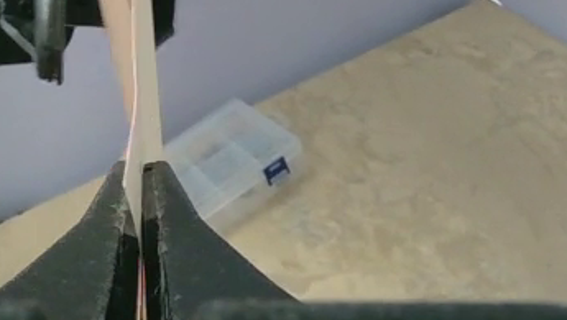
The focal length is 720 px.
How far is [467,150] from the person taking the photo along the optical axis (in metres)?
0.745

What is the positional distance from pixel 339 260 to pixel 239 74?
33.8 centimetres

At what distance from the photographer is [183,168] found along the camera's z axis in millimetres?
789

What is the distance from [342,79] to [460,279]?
33.8 centimetres

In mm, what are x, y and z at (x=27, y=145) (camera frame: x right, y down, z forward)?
(-331, -18, 886)

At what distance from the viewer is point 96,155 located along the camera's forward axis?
92.3cm

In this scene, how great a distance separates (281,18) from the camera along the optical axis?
2.986 feet

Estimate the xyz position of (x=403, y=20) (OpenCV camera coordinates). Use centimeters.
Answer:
(15.4, -18.5, 97.3)

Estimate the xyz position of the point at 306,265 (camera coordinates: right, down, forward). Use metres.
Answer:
(0.018, 0.097, 0.690)

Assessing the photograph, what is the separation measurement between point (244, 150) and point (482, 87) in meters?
0.263

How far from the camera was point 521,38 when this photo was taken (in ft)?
2.807

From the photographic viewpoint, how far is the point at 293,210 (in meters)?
0.752

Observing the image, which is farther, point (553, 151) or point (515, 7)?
point (515, 7)

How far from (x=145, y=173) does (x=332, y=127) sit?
697 mm

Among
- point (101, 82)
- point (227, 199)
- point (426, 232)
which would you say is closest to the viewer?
point (426, 232)

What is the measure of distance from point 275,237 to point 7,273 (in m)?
0.325

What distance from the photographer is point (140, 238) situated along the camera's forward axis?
0.118 meters

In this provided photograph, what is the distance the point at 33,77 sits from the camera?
0.838 meters

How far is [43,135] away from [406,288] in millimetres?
494

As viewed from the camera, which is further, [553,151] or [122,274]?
[553,151]

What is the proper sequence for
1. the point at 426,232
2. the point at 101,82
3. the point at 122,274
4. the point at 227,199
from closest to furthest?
1. the point at 122,274
2. the point at 426,232
3. the point at 227,199
4. the point at 101,82

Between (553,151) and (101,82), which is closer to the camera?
(553,151)

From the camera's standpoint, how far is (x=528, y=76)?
80.2cm
